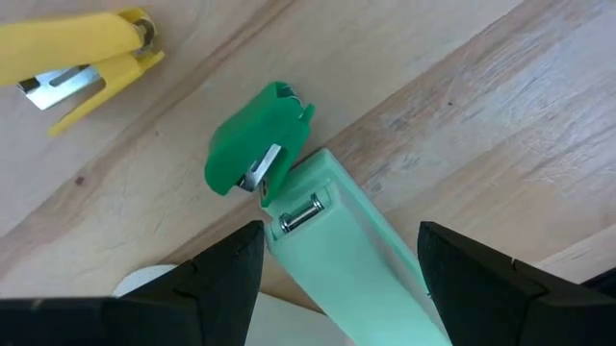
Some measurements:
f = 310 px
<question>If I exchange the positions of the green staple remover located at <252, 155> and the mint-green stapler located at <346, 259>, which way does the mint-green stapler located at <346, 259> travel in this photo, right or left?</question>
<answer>left</answer>
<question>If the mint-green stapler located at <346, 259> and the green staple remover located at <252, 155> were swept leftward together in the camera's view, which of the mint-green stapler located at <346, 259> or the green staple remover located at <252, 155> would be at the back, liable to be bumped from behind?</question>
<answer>the mint-green stapler</answer>
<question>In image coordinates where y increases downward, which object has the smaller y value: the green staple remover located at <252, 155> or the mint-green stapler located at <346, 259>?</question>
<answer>the green staple remover</answer>
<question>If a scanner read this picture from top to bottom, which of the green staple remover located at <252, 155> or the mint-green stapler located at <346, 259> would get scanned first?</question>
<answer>the green staple remover</answer>
